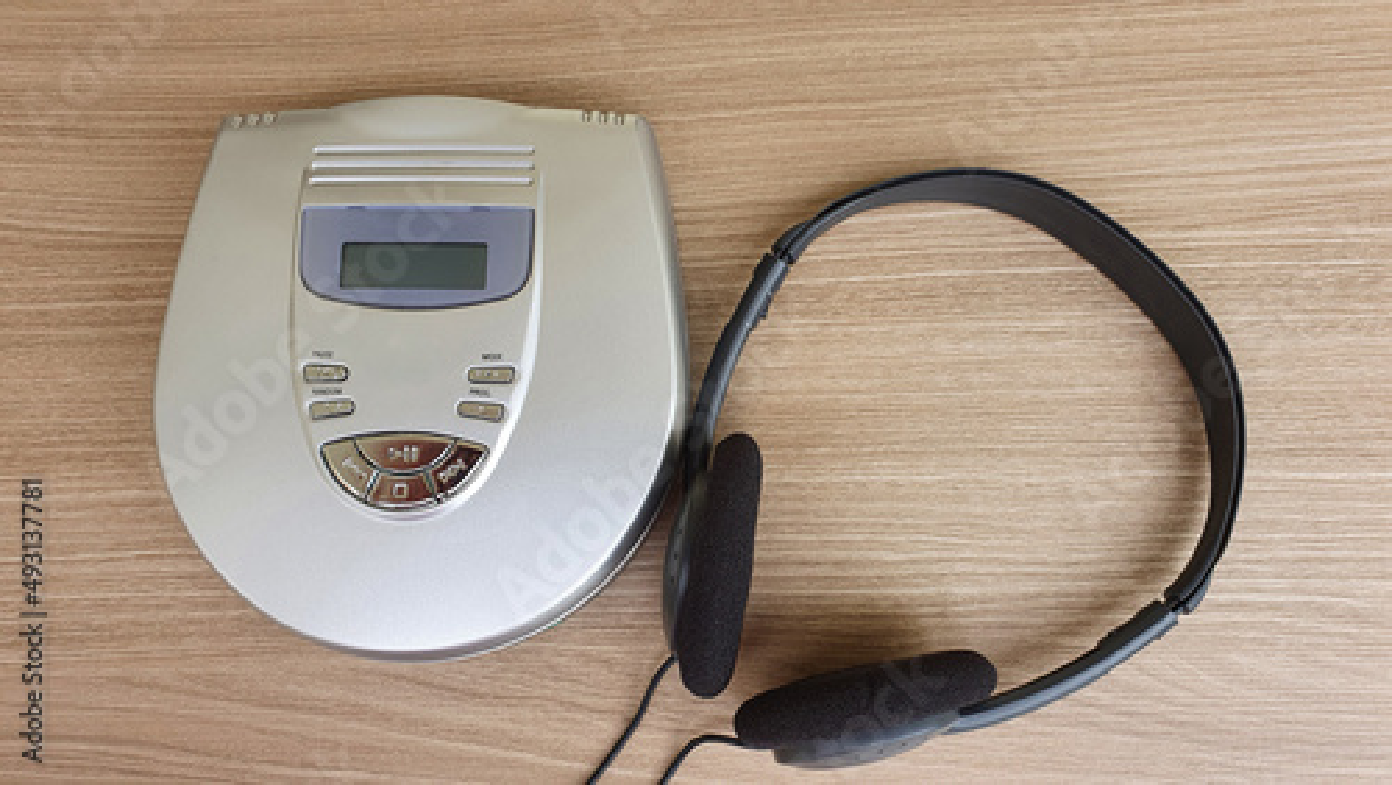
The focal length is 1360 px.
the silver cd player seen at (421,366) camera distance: 34 cm
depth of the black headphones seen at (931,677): 32 cm
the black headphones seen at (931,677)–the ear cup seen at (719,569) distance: 6 cm
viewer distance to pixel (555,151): 36 cm
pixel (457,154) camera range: 36 cm
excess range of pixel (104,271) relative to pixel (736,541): 7 cm
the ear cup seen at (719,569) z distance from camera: 32 cm
